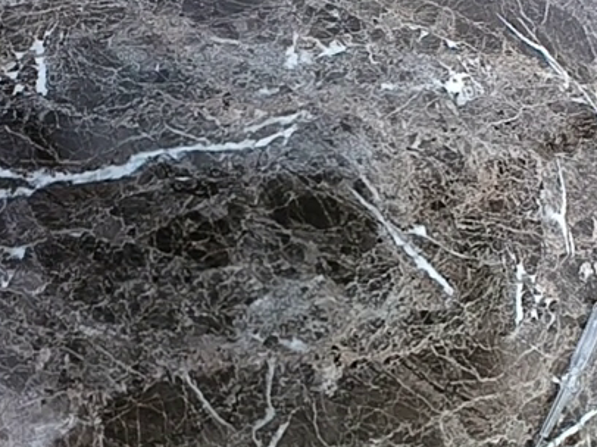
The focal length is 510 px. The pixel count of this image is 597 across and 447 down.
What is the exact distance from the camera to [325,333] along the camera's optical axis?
0.261 m

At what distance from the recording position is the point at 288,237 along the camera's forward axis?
0.268m

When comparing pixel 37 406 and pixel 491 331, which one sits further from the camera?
pixel 491 331

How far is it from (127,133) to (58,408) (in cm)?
14.7

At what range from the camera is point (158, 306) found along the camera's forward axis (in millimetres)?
240

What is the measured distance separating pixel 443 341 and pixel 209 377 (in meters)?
0.134

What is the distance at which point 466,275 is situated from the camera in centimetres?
29.4

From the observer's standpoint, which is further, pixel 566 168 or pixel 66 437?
pixel 566 168

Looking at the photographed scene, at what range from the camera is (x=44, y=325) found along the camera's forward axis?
0.726 ft

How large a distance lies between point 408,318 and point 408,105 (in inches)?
5.22

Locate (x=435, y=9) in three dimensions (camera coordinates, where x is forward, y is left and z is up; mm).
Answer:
(343, -104, 157)

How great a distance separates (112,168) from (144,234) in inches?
1.57

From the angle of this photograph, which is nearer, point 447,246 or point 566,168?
point 447,246

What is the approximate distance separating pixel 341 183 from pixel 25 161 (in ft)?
0.571

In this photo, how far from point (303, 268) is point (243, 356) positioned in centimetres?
5.6

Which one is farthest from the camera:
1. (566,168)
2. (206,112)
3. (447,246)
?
(566,168)

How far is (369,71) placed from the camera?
12.19 inches

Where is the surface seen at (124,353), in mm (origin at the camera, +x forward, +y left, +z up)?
(229, 84, -63)

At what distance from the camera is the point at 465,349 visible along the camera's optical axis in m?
0.282

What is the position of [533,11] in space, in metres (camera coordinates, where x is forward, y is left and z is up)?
(0.380, -0.205, 0.182)

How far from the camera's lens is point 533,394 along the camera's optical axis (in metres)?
0.289

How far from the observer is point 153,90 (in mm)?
267

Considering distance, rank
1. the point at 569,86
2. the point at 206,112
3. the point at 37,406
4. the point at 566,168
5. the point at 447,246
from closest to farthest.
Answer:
the point at 37,406
the point at 206,112
the point at 447,246
the point at 566,168
the point at 569,86
